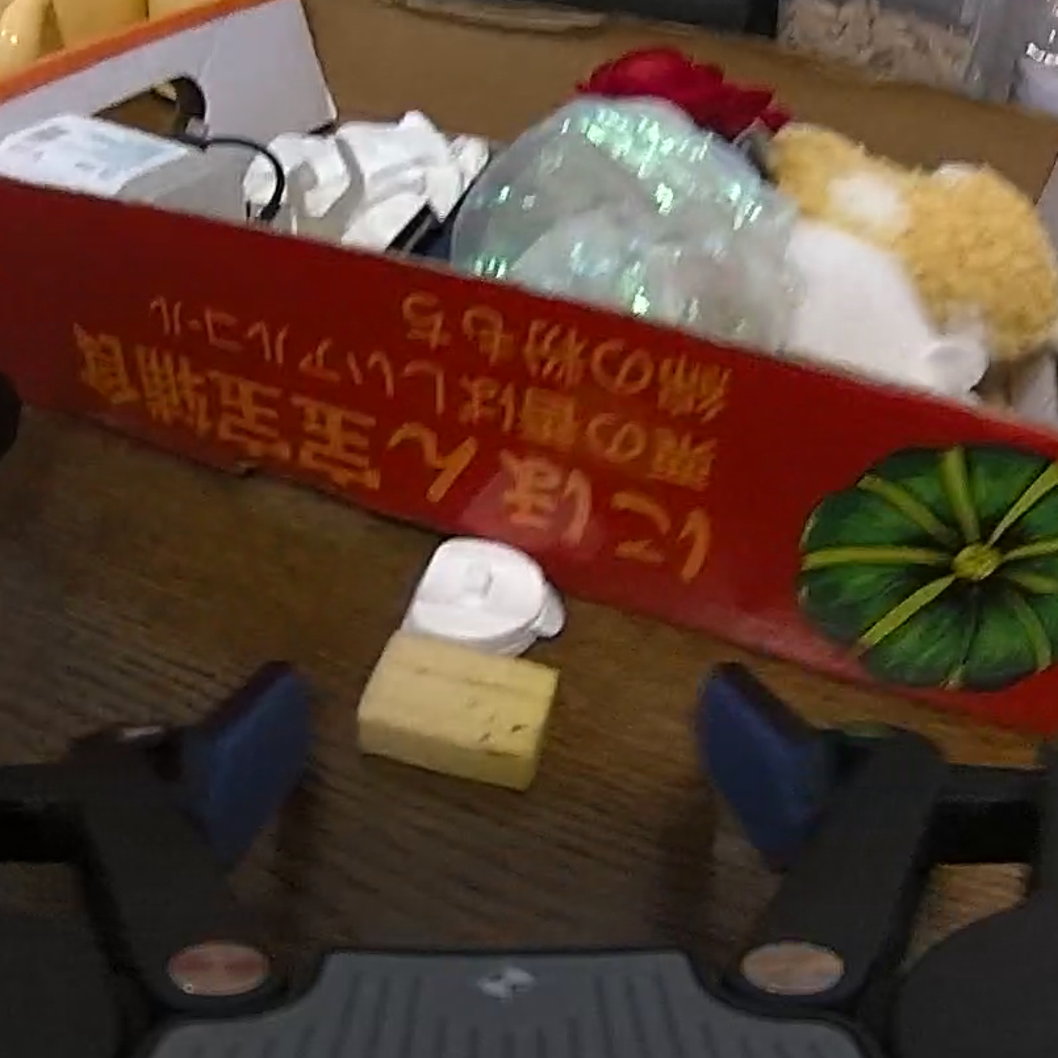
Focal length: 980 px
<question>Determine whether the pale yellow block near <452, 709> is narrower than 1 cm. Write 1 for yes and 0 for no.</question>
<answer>0</answer>
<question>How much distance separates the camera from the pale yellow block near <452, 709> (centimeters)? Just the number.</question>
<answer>16.3</answer>
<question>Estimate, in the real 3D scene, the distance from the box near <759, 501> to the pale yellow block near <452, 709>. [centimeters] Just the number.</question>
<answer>6.4</answer>
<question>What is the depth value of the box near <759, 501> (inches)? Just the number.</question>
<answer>6.6</answer>
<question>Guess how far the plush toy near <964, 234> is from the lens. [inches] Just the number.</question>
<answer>9.1</answer>
